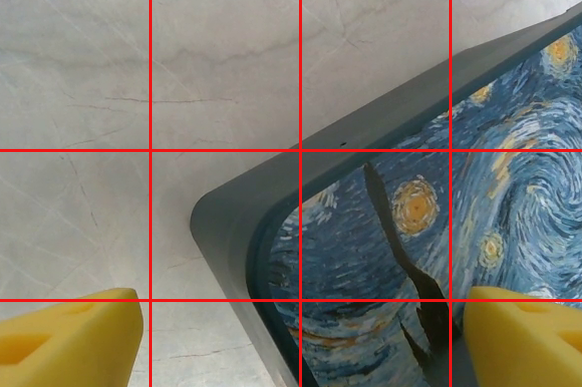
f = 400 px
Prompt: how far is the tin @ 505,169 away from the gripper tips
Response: 62 millimetres

